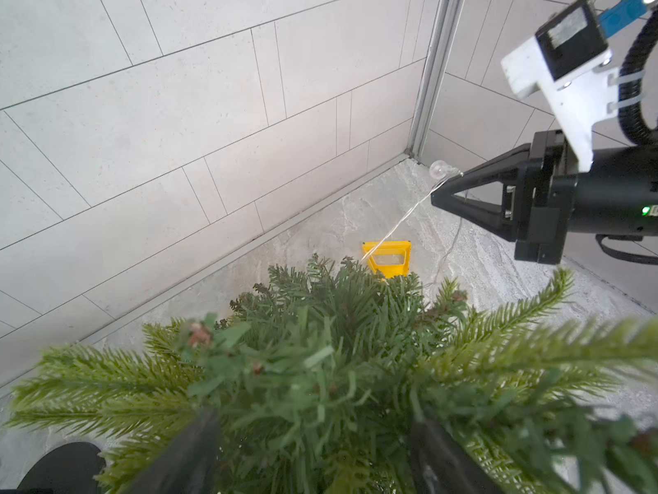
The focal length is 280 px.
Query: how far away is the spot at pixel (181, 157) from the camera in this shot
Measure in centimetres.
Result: 42.4 centimetres
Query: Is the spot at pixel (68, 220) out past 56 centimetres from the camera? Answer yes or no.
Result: No
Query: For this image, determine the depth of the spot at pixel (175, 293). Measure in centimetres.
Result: 49.4 centimetres
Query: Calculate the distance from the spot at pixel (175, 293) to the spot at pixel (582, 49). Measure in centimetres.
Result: 57.0 centimetres
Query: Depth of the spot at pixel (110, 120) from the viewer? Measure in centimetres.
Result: 34.3 centimetres
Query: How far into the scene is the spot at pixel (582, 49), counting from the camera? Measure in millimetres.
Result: 172 millimetres
